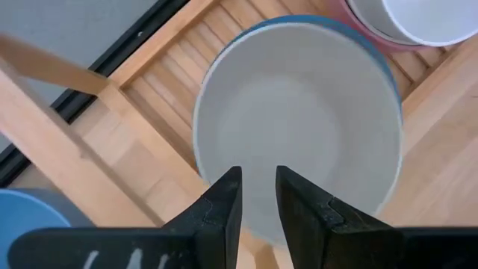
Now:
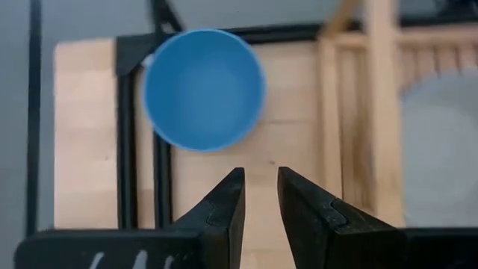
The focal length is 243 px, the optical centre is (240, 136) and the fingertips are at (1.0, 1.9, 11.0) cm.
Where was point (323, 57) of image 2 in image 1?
[115, 110]
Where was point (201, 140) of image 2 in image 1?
out of view
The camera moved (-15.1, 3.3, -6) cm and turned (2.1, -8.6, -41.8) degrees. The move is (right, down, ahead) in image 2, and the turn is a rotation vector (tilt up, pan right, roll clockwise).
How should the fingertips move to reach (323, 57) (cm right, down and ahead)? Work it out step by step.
Match in image 1: (115, 110)
Lens distortion: small
With the camera's turn undone = (115, 110) rotated by (-2.1, 8.6, 41.8) degrees = (198, 60)
Disparity in x = 198 - 323 = -125 px
Pixels from centre = 198 - 240 = -42 px
Depth = (focal length · move right - pixels from centre · move ahead) / disparity = (243 · (-15.1) - (-42) · (-6)) / (-125) = (-3669.3 - 252) / (-125) = -3921.3 / (-125) = 31.4 cm
Right of the camera = (x - centre x) · depth / focal length = (323 - 240) · 31.4 / 243 = 10.7 cm
Down from the camera = (y - centre y) · depth / focal length = (57 - 136) · 31.4 / 243 = -10.2 cm
From the fingertips = (right, down, depth) - fingertips = (10.7, -10.2, 31.4) - (1.0, 1.9, 11.0) = (9.7, -12.1, 20.4) cm
Would the fingertips close on that exact spot? no
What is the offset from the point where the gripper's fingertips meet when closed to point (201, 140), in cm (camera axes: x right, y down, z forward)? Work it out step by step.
Match in image 1: out of view, so can't triangulate
Depth by eye ≈ 31.2 cm
Right of the camera = (x - centre x) · depth / focal length = (201 - 240) · 31.2 / 243 = -5.0 cm
Down from the camera = (y - centre y) · depth / focal length = (140 - 136) · 31.2 / 243 = 0.5 cm
From the fingertips = (right, down, depth) - fingertips = (-5.0, 0.5, 31.2) - (1.0, 1.9, 11.0) = (-6.0, -1.4, 20.2) cm
Would the fingertips close on that exact spot? no
